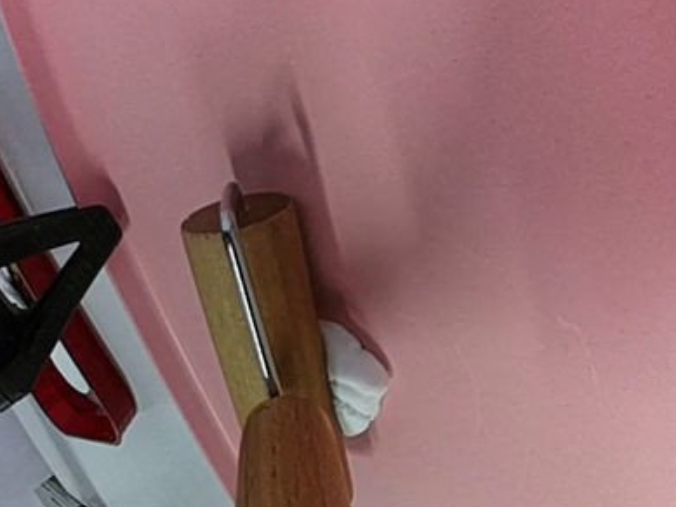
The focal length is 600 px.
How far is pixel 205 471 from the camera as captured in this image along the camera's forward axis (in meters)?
0.310

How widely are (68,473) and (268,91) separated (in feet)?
2.098

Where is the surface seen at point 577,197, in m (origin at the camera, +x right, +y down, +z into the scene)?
(0.047, -0.012, 0.112)

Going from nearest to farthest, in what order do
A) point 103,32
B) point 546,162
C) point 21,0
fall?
point 546,162 < point 103,32 < point 21,0

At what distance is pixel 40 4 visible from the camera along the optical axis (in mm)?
195

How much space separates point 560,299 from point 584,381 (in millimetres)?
22

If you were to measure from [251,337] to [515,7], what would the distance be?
0.098 metres

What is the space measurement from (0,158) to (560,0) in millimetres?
294

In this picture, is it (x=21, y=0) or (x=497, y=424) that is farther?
(x=21, y=0)

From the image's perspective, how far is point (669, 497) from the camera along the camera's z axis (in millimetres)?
128

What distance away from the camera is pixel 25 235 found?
201 millimetres

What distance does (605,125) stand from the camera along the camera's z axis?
10.2 cm

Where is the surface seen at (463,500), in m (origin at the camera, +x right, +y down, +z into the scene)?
(0.041, 0.080, 0.179)

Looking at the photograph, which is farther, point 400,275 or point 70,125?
point 70,125

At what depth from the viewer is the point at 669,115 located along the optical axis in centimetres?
9.3

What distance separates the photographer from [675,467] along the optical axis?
12.4cm

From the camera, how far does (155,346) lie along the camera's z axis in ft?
0.837

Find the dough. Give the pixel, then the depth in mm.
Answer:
[355,379], 165 mm
